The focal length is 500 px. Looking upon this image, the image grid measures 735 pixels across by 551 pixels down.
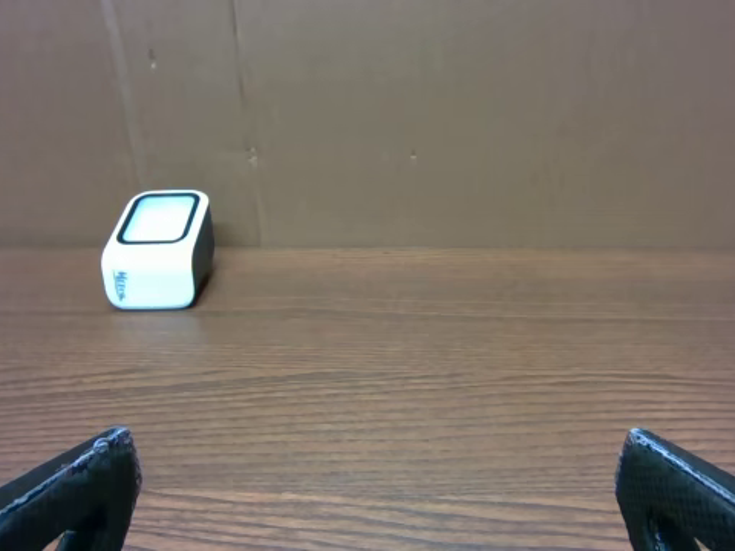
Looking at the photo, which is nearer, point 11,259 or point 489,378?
point 489,378

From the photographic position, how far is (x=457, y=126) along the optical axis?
0.573 m

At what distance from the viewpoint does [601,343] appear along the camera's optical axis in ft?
1.441

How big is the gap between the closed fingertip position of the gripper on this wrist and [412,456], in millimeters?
250

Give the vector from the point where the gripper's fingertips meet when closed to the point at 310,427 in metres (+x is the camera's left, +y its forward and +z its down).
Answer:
(0.042, 0.261, 0.074)

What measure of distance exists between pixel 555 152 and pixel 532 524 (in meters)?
0.432

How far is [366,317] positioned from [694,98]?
1.441 ft

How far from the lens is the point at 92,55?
0.563m

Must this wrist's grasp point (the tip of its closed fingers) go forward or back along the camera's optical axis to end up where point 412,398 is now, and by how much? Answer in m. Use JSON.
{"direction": "forward", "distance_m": 0.285}

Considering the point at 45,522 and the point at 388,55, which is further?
the point at 388,55

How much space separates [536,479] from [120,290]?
0.418 meters

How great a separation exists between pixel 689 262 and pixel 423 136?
35.2 centimetres

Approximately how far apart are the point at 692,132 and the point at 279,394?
53.8cm

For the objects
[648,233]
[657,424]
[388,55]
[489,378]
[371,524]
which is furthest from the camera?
[648,233]

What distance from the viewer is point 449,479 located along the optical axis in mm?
311

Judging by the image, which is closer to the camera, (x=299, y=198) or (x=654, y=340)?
(x=654, y=340)

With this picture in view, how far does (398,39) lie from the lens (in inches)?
21.04

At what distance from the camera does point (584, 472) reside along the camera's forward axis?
12.31 inches

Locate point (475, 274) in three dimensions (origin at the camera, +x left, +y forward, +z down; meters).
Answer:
(-0.124, 0.567, -0.001)

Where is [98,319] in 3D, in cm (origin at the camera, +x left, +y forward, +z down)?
(26.8, 49.9, 4.4)

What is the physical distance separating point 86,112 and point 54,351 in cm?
30.5

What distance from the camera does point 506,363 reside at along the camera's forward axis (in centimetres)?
41.7

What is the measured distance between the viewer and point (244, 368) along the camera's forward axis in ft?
1.376

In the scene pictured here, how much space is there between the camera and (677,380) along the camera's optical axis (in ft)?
1.282

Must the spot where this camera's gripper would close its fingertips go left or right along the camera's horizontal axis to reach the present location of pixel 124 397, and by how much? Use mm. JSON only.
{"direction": "left", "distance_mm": 190}

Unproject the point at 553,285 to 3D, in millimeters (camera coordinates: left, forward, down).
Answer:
(-204, 540, 11)

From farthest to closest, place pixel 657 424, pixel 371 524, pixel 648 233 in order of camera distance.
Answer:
pixel 648 233
pixel 657 424
pixel 371 524
